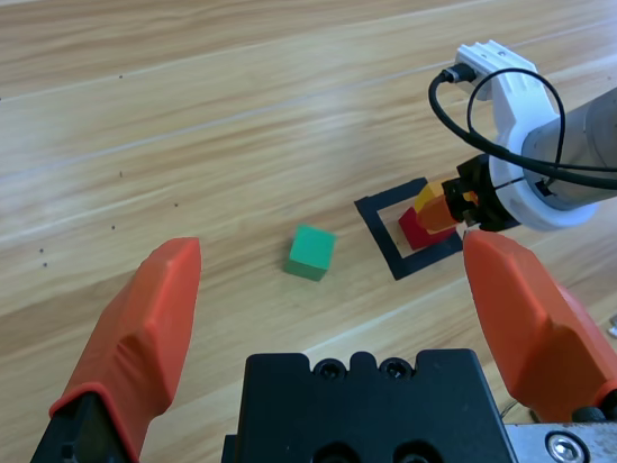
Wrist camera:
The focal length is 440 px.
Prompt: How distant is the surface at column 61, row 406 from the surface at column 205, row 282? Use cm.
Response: 37.9 centimeters.

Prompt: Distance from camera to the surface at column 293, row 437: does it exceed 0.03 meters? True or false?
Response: True.

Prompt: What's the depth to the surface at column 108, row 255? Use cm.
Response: 44.2 centimeters.

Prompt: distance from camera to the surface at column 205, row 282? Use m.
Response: 0.449 meters.

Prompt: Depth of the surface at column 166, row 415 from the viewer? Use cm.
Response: 39.6 centimeters.

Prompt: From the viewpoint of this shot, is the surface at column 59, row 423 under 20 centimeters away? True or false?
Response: True.

